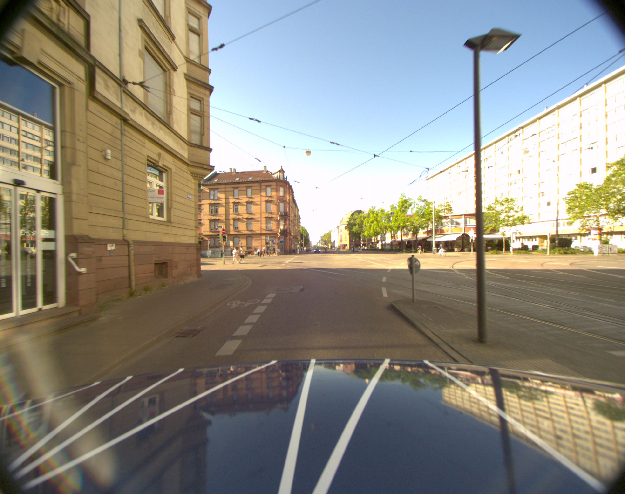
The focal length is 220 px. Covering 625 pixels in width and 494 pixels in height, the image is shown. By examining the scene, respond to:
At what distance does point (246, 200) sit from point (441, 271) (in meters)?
42.8

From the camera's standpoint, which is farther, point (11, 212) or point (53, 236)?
point (53, 236)

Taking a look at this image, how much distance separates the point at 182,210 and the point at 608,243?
3128 inches

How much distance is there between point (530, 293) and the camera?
28.4 feet

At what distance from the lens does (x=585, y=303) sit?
7.11 meters

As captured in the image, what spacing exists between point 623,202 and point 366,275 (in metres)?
49.9

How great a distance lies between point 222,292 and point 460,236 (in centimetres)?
5055

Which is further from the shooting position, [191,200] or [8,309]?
[191,200]

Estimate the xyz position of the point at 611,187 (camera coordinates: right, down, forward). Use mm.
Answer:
(44614, -9274, 32851)

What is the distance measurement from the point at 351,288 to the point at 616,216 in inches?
2103

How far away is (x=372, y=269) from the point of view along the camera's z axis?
2127 cm

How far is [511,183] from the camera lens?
69.2m

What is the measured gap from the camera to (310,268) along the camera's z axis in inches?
627

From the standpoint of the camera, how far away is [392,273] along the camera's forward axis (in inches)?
687

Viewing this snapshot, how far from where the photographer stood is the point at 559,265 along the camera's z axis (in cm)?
2154

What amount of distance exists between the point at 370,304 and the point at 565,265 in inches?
1032

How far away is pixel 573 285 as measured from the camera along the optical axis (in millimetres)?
10274

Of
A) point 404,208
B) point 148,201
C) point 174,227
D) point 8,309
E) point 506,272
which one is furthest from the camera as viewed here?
point 404,208

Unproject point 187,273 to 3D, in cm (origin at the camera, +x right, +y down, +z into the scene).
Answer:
(-572, 108, 998)

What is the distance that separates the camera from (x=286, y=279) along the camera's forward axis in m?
11.2

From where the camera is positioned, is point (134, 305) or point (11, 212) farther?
point (134, 305)

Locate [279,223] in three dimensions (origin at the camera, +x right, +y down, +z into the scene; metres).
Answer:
(-7.66, -5.76, 48.73)

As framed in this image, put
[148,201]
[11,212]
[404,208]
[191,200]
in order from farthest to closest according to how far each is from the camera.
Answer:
[404,208] → [191,200] → [148,201] → [11,212]
